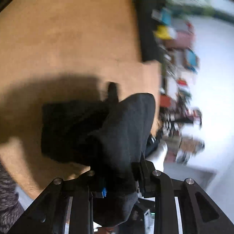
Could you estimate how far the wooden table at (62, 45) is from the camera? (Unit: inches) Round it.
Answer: 5
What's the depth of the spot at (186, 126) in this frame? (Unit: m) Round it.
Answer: 2.54
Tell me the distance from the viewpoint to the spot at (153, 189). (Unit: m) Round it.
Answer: 0.06
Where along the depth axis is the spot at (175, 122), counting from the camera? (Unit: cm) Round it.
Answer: 209
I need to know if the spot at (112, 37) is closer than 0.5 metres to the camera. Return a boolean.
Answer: true
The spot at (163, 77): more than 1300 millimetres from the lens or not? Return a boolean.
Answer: true
